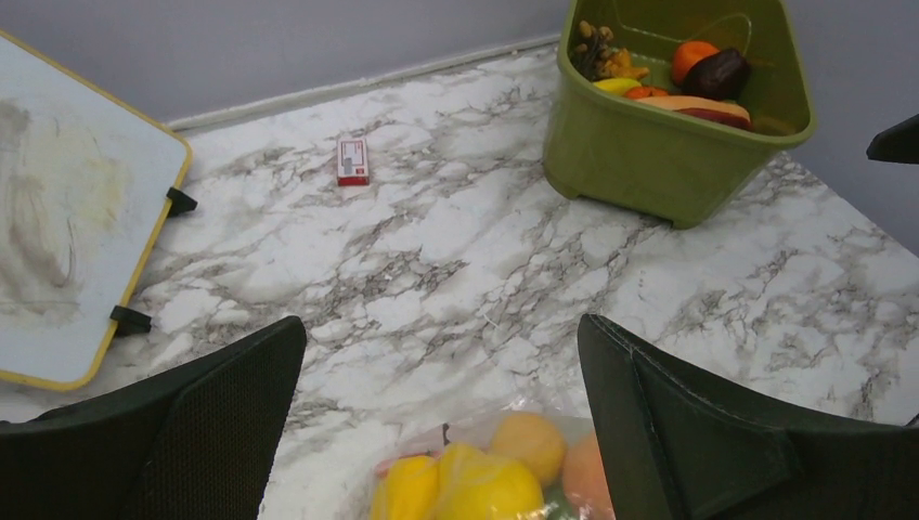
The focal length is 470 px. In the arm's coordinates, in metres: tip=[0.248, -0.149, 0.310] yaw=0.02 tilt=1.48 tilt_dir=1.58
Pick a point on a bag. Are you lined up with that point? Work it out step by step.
Bag: at (502, 465)
Spot straight below the gripper: (414, 470)
Error right in the image ≈ 0.055 m
Error up in the image ≈ -0.004 m
Image right, in the arm's axes = (cos(yaw), sin(yaw)) = (cos(0.02), sin(0.02)) = (1.000, 0.020)
Image up, in the arm's axes = (-sin(yaw), cos(yaw)) = (-0.020, 1.000)
Move = error right × image right + error up × image up = 0.055 × (1.000, 0.020) + (-0.004) × (-0.020, 1.000) = (0.055, -0.003) m
Target = tip + move = (0.248, -0.149) + (0.055, -0.003) = (0.303, -0.152) m
Distance to move = √(0.055² + (-0.003)²) = 0.055 m
Lined up (within 0.02 m)? 0.055 ≥ 0.02, so no
